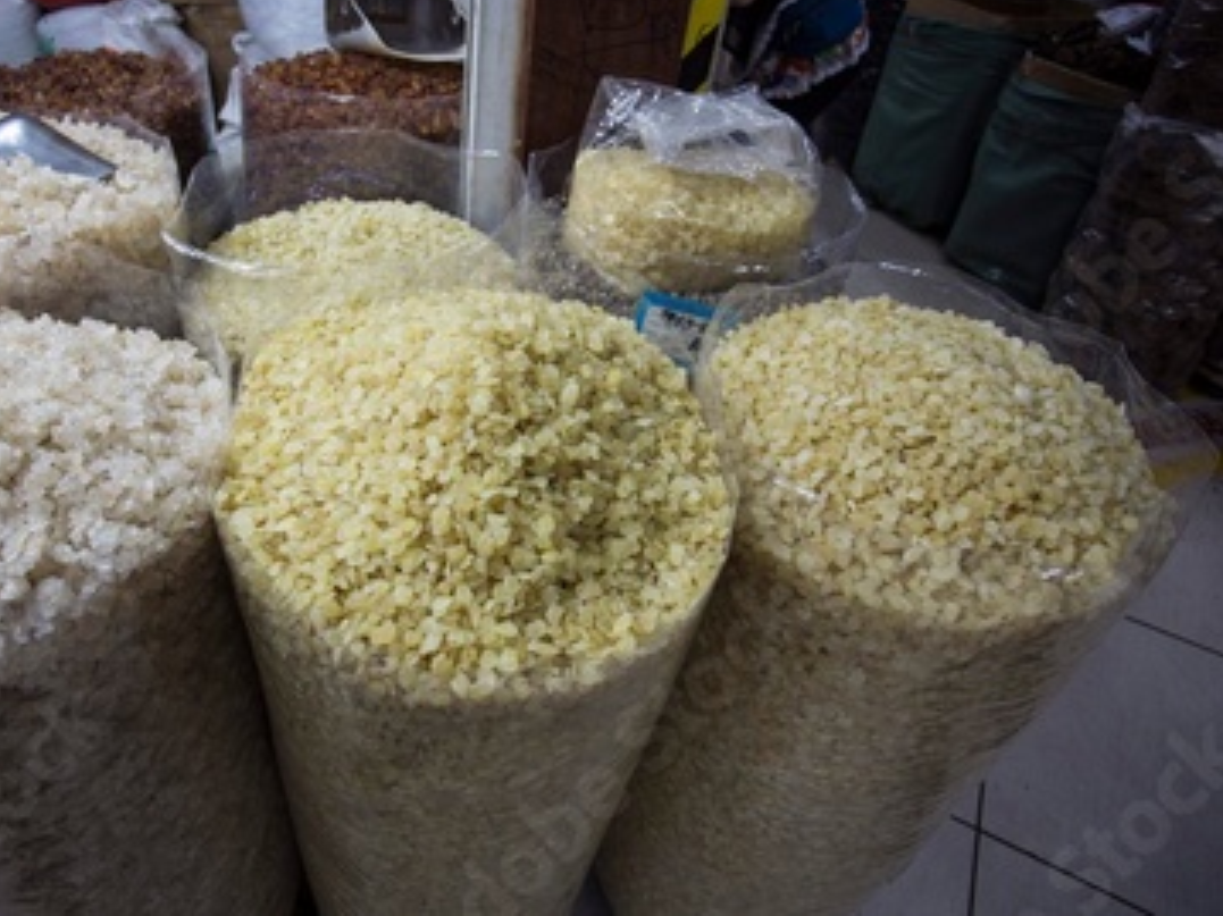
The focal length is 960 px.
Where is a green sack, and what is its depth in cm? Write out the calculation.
Position in the image: (1030, 185)
Edge pixels: (993, 284), (1067, 90)
Apparent size = sqrt((1067 - 993)^2 + (284 - 90)^2) = 208 px
Actual size ≈ 51.7 cm
Distance = focal length * actual size / apparent size = 960 * 51.7 / 208 = 238.6 cm
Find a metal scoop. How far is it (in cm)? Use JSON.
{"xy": [25, 141], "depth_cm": 105.0}
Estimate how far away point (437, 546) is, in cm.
69.9
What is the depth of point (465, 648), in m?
0.68
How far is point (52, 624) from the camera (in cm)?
66.6
